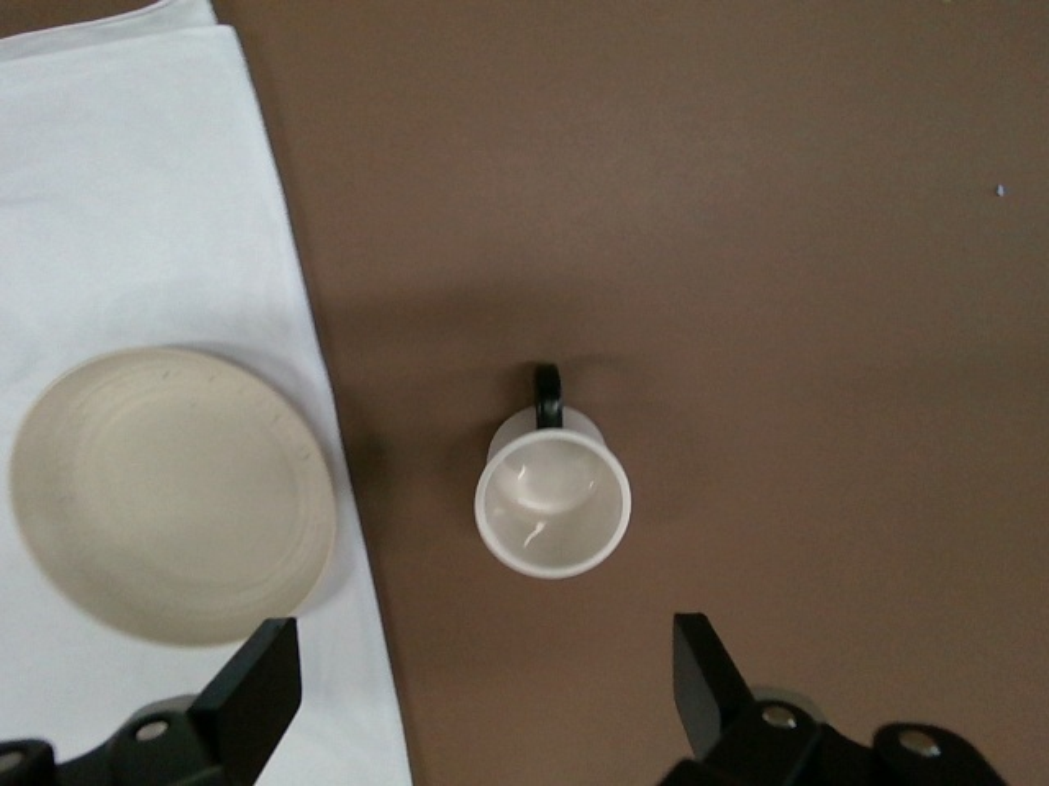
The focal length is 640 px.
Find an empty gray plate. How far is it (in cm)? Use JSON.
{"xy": [164, 492], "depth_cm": 46.1}
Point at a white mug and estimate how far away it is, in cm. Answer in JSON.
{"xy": [554, 501], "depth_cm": 46.7}
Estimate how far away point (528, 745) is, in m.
0.524
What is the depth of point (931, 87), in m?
0.408
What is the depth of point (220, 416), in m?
0.449
